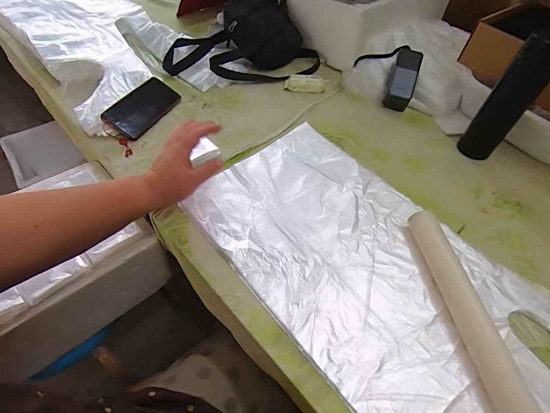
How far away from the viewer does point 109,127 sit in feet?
1.95

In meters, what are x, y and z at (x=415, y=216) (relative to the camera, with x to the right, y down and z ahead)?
(0.214, 0.016, 0.469)

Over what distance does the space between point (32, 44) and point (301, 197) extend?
765mm

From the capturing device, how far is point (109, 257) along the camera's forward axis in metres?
0.50

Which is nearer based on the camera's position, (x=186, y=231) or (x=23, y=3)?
(x=186, y=231)

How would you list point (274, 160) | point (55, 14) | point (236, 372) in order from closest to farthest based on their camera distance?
point (236, 372) < point (274, 160) < point (55, 14)

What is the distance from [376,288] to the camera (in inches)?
16.74

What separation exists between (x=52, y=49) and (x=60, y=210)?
611mm

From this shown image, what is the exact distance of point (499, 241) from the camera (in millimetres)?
480

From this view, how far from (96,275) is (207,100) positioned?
1.419 feet

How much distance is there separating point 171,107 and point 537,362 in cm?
74.2

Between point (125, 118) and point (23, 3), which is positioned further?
point (23, 3)

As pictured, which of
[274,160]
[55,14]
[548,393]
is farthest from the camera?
[55,14]

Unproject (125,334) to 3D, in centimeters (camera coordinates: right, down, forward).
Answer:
(-48.3, 41.1, 98.9)

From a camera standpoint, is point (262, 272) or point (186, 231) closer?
point (262, 272)

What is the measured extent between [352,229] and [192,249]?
249mm

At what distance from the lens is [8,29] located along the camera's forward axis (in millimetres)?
832

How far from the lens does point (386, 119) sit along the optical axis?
66.9cm

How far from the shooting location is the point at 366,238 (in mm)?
474

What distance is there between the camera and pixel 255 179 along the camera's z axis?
1.772ft

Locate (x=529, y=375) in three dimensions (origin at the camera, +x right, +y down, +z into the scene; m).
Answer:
(0.298, 0.198, 0.359)

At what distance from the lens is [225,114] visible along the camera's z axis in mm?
667

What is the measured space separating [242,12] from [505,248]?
75.6 centimetres
